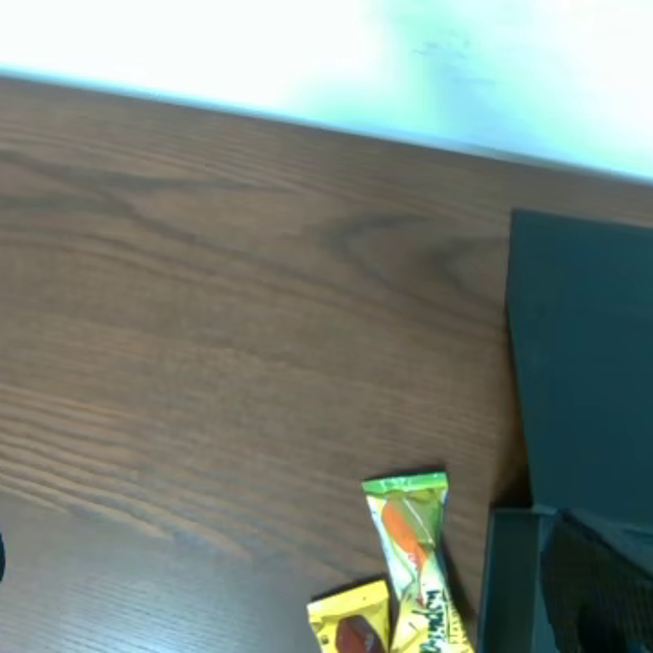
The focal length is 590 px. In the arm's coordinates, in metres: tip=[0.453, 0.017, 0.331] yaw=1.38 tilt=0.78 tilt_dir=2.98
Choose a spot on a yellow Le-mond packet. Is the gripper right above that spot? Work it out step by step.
Yellow Le-mond packet: at (349, 614)
Where the gripper would land: (277, 526)
Error right in the picture ≈ 0.047 m
Error up in the picture ≈ -0.055 m
Picture right, in the arm's axes = (cos(yaw), sin(yaw)) = (cos(1.38), sin(1.38)) = (0.190, 0.982)
Picture up, in the arm's axes = (-sin(yaw), cos(yaw)) = (-0.982, 0.190)
Move = error right × picture right + error up × picture up = 0.047 × (0.190, 0.982) + (-0.055) × (-0.982, 0.190) = (0.063, 0.036) m
Target = tip + move = (0.453, 0.017) + (0.063, 0.036) = (0.516, 0.053) m
Length of the move = √(0.063² + 0.036²) = 0.073 m
Lined up (within 0.02 m)? 0.073 ≥ 0.02, so no
